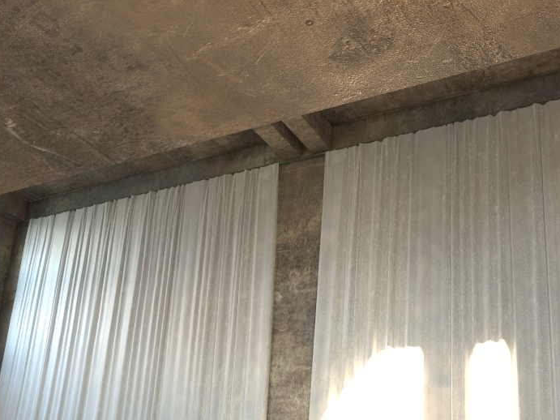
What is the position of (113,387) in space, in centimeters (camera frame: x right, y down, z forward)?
(-366, 386, 1512)

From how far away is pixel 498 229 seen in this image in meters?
12.4

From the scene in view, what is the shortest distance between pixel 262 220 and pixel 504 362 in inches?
228

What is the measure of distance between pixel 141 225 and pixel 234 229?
269cm

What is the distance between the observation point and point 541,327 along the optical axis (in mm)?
11329

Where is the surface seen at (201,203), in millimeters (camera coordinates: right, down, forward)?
(-1765, -131, 16044)

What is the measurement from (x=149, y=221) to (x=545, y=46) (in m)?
13.2

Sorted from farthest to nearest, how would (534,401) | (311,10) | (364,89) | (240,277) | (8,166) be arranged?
(240,277)
(534,401)
(8,166)
(364,89)
(311,10)

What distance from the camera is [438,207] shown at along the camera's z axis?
13124 millimetres

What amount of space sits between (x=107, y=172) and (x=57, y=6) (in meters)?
13.9

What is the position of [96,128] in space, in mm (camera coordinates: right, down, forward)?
(-1358, -599, 5324)

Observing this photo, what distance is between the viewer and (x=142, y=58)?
180 inches

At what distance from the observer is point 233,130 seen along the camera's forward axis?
206 inches

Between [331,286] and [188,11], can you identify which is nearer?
[188,11]

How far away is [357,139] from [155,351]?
6113mm

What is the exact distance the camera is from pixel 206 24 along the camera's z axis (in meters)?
4.25

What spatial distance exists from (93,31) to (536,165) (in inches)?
390

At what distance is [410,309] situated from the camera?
41.1ft

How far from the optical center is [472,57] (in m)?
4.39

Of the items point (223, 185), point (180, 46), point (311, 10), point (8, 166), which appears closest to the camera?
point (311, 10)

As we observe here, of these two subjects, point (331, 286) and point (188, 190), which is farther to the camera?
point (188, 190)

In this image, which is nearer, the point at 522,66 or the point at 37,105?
the point at 37,105

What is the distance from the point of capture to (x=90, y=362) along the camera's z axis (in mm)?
15787
